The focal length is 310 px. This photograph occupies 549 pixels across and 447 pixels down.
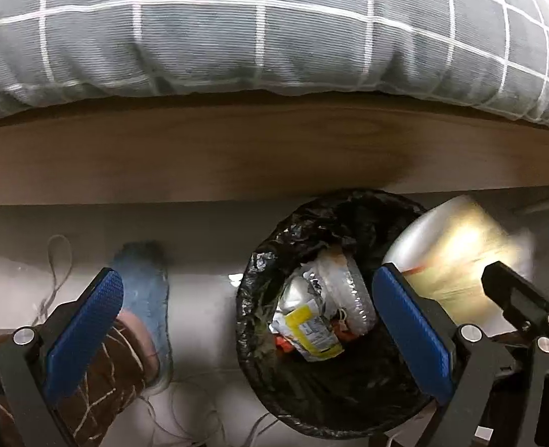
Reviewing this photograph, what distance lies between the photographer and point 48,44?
9.1 cm

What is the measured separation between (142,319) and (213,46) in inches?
17.18

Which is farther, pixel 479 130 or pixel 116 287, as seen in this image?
pixel 479 130

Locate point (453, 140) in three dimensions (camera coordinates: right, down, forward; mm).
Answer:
(157, -67, 233)

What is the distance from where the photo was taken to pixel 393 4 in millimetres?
107

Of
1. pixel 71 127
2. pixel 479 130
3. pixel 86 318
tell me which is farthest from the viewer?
pixel 479 130

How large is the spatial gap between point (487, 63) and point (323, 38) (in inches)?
3.95

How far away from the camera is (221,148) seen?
217 mm

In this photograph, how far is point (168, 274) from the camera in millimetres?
540

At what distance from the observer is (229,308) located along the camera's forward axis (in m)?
0.55

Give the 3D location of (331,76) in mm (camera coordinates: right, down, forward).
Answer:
(26, -64, 125)

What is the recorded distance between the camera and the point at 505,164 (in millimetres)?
298

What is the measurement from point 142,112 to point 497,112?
0.23 meters

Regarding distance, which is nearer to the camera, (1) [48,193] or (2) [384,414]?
(1) [48,193]

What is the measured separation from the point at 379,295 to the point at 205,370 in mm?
490

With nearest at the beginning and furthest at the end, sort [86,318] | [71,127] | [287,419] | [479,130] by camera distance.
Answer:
[86,318] < [71,127] < [479,130] < [287,419]

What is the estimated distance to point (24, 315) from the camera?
1.562 ft

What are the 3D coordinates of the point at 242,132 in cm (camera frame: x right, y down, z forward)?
(-2.1, -6.0, 19.9)

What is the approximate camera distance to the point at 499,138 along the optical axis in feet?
0.75

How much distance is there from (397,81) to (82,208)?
604 mm

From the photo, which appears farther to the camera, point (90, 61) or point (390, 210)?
point (390, 210)

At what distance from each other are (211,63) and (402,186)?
11.10 inches

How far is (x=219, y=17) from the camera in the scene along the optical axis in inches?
3.90
